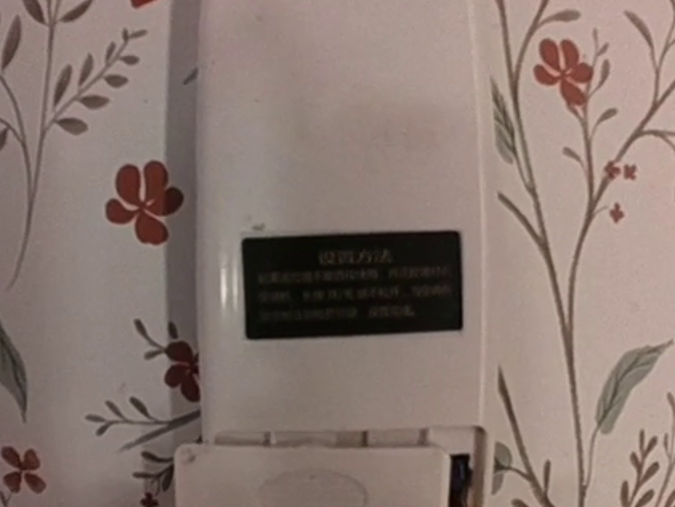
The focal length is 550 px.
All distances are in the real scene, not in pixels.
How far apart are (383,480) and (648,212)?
84 millimetres

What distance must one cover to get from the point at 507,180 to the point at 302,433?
0.066 meters

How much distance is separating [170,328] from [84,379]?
0.023 meters

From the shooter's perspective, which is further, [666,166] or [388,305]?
[666,166]

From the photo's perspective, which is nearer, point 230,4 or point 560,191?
point 230,4

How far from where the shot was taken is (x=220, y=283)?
0.295 ft

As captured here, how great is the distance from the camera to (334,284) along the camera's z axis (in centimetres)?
9.1

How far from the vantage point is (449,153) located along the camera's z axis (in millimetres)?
92

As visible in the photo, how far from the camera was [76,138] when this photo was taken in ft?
0.349

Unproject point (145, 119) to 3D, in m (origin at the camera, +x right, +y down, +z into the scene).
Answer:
(-0.040, -0.028, 0.107)

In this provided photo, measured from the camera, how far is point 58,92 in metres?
0.106

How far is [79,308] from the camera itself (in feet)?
0.347

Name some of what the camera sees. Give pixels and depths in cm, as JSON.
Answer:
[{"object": "thin white cover", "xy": [315, 491], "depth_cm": 8.8}]

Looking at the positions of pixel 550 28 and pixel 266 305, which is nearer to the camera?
pixel 266 305

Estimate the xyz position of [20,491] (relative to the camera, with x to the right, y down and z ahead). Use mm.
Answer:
(-74, 55, 104)

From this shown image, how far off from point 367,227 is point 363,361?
0.074ft

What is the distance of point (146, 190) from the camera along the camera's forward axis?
107mm

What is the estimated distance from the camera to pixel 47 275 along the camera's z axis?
0.105 metres
